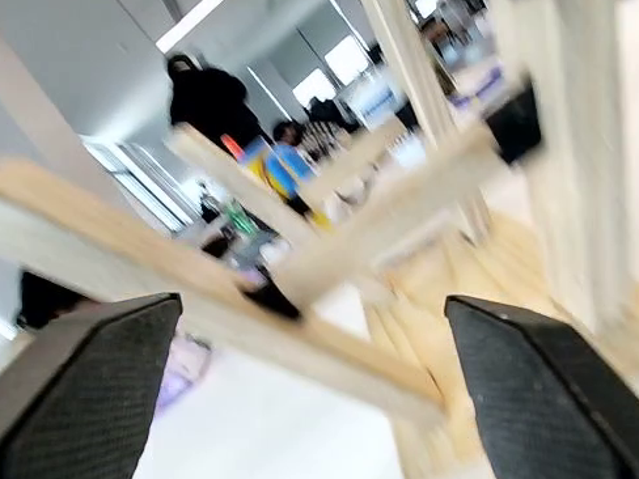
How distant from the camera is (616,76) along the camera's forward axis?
0.121 metres

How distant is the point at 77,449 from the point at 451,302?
8.2 centimetres

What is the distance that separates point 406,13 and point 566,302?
0.652 ft

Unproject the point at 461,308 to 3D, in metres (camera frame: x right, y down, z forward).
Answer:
(0.032, 0.016, 0.090)

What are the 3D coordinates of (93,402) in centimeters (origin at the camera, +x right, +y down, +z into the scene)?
(-3.6, 2.6, 6.0)

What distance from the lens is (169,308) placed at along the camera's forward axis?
0.298 ft

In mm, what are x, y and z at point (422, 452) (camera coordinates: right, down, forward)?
(51, 106, 190)

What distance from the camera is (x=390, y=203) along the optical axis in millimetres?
146

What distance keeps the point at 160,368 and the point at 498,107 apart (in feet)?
0.432

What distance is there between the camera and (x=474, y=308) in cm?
8.3

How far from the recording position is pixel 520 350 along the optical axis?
0.218 feet

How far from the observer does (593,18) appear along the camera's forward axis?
11.3cm

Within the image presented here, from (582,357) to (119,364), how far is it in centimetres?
7.7

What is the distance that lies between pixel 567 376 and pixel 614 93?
0.340ft

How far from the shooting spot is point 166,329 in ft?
0.297

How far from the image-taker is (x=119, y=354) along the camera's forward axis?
6.9 centimetres

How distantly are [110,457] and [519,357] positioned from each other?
0.238ft

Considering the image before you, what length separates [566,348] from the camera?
63mm
